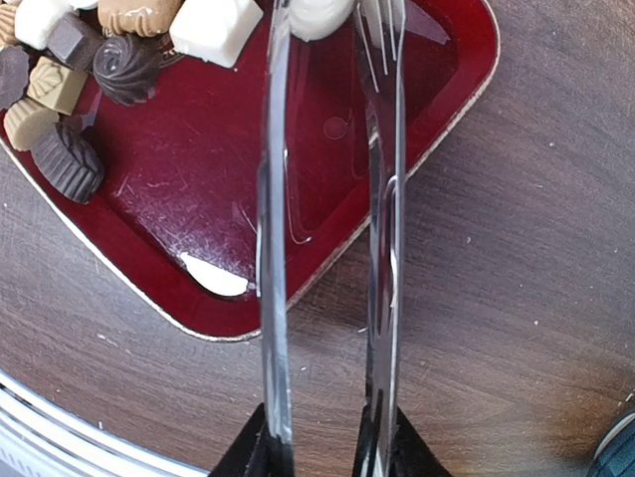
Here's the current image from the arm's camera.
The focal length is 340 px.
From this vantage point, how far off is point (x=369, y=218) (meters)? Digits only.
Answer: 0.107
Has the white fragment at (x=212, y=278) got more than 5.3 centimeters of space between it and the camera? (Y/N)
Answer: Y
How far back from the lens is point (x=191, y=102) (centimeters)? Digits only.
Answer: 11.7
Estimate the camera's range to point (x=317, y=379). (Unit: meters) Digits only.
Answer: 0.143
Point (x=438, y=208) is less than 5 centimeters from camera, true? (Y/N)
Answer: N
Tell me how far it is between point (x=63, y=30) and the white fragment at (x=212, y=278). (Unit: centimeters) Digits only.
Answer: 11.9
